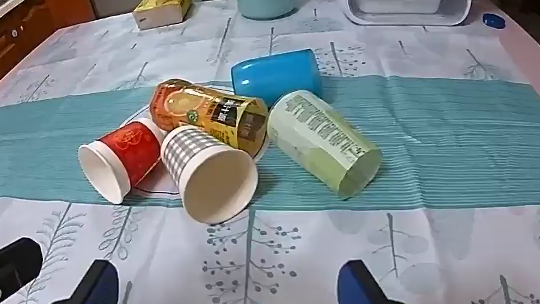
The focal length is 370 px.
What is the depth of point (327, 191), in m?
0.338
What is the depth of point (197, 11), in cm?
74.0
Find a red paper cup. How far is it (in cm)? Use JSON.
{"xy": [114, 161], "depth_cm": 33.8}
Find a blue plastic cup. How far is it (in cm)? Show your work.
Pixel: (267, 78)
Edges: (233, 87), (319, 71)
Size in pixels = √((319 − 233)² + (87 − 71)²) = 87 px
Physical size ≈ 10.0 cm
Distance = focal length × physical size ÷ size in pixels = 370 × 10.0 ÷ 87 = 42.5 cm
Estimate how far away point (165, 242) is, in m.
0.328
